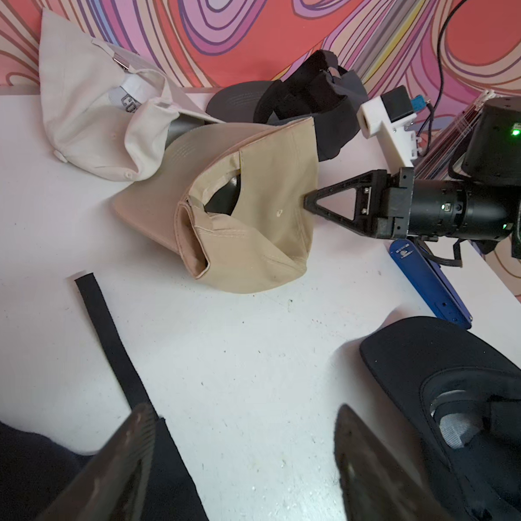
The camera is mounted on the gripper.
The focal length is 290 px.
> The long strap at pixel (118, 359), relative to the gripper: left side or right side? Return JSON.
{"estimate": "left"}
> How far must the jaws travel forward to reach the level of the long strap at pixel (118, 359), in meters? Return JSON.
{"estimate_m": 0.12}
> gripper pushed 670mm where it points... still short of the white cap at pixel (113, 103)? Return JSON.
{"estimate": false}
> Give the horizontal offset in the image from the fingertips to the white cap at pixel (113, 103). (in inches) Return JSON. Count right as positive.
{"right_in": -6}
